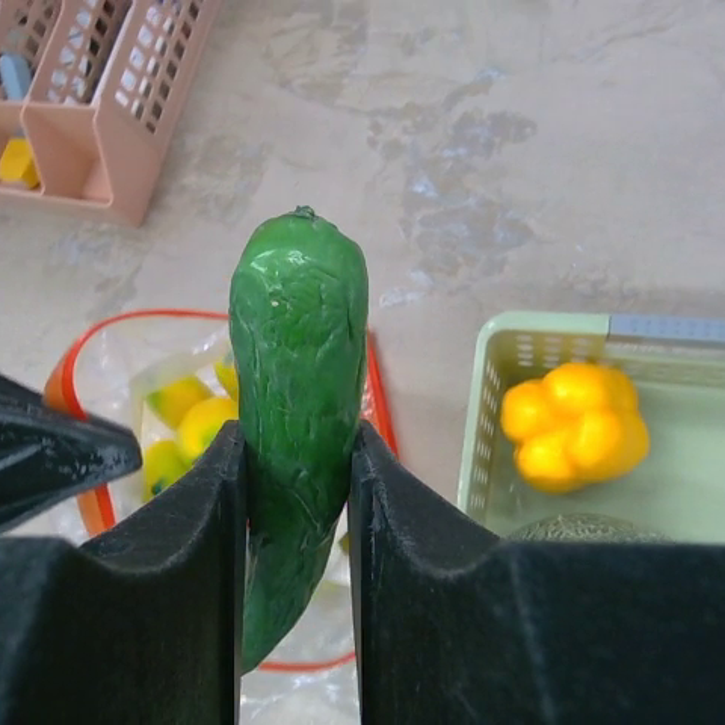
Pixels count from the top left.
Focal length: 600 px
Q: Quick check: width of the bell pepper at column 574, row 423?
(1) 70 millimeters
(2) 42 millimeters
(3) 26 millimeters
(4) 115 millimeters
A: (1)
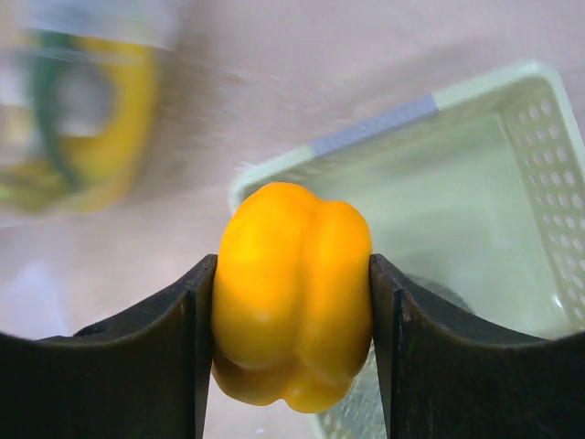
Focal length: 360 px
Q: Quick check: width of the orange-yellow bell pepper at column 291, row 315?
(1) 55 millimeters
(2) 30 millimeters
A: (1)
